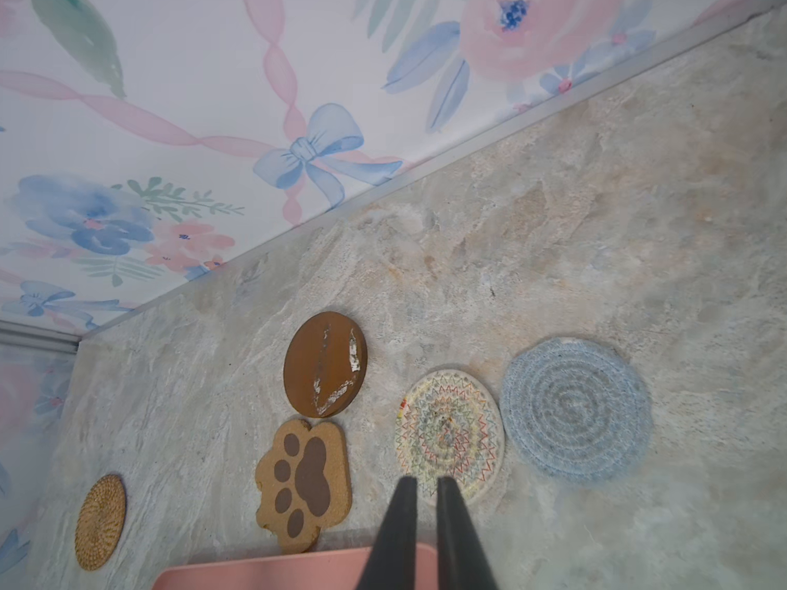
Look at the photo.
- Figure out the distance from the fingertips to the paw-print coaster @ 302,472.
- 329 millimetres
- Is the brown round coaster @ 326,353 beyond where the jaws end up after a 500 millimetres advance along their pointing direction? (yes/no)
- no
- Horizontal alignment with the brown round coaster @ 326,353 requires moving which way, left or right?
- left
